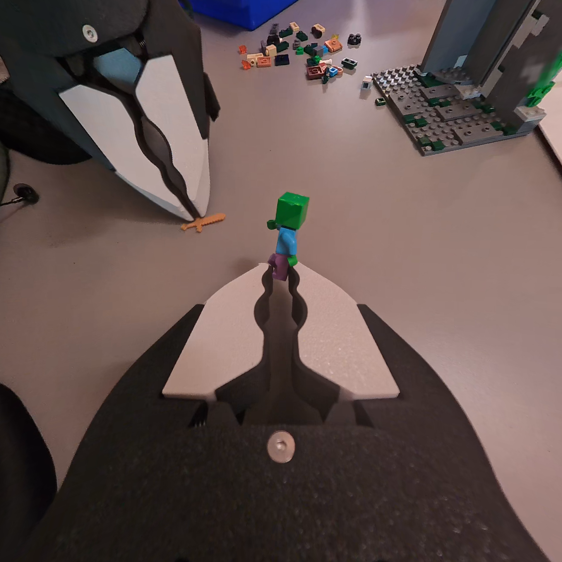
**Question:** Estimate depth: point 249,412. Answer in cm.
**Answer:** 13.4 centimeters

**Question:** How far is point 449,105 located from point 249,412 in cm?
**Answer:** 30.7 centimeters

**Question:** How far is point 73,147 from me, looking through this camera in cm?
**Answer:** 21.9 centimeters

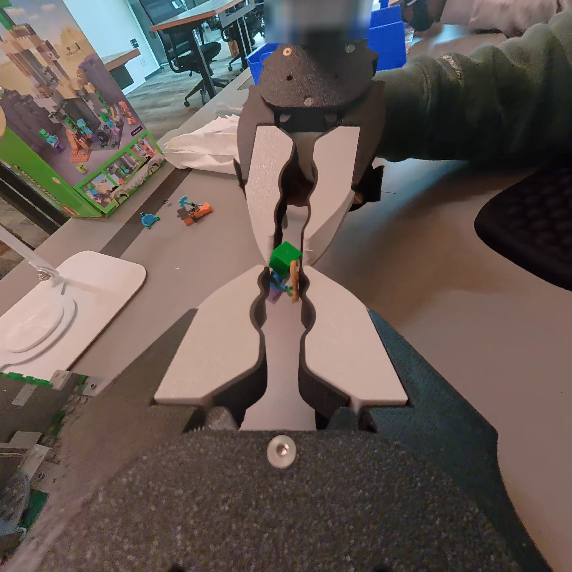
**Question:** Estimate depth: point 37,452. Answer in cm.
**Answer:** 19.2 centimeters

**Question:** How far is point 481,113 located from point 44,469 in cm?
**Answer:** 46.9 centimeters

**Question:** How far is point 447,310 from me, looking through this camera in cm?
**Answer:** 19.9 centimeters

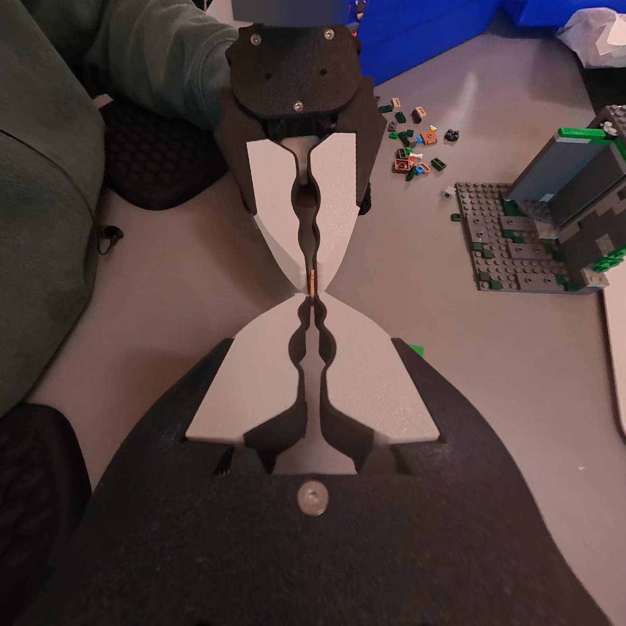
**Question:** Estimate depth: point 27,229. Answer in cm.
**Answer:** 17.9 centimeters

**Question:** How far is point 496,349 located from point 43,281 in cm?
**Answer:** 34.7 centimeters

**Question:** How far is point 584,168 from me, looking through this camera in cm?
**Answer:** 22.4 centimeters

